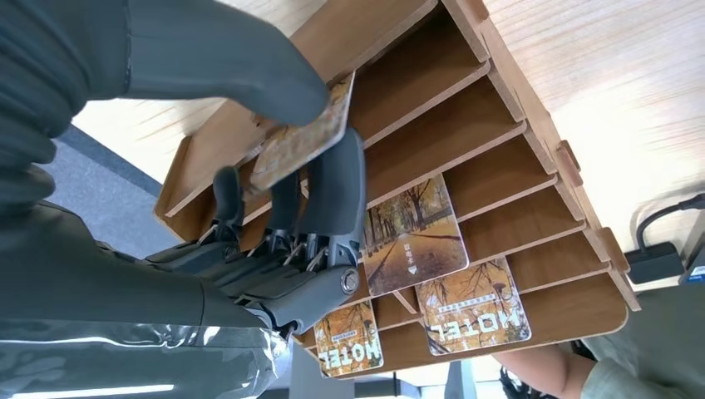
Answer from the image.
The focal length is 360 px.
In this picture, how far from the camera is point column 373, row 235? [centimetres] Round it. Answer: I'd say 17 centimetres.
